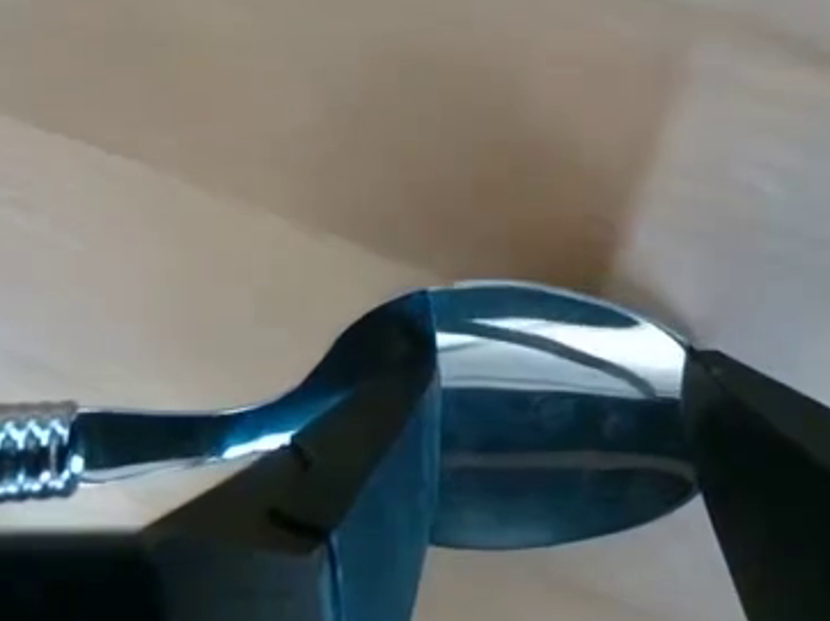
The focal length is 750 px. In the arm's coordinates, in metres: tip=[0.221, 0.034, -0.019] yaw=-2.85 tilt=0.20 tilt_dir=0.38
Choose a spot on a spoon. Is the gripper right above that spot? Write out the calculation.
Spoon: pixel (533, 409)
Going straight down, the gripper lands at: (577, 380)
Offset right in the image ≈ -0.006 m
Offset up in the image ≈ -0.001 m
Image right, in the arm's axes = (cos(yaw), sin(yaw)) = (cos(-2.85), sin(-2.85)) = (-0.958, -0.287)
Image up, in the arm's axes = (-sin(yaw), cos(yaw)) = (0.287, -0.958)
Move = offset right × image right + offset up × image up = -0.006 × (-0.958, -0.287) + (-0.001) × (0.287, -0.958) = (0.005, 0.003) m
Goal = tip + move = (0.221, 0.034) + (0.005, 0.003) = (0.226, 0.037) m
Length of the move = √(0.005² + 0.003²) = 0.006 m
Lined up (within 0.02 m)? 0.006 < 0.02, so yes
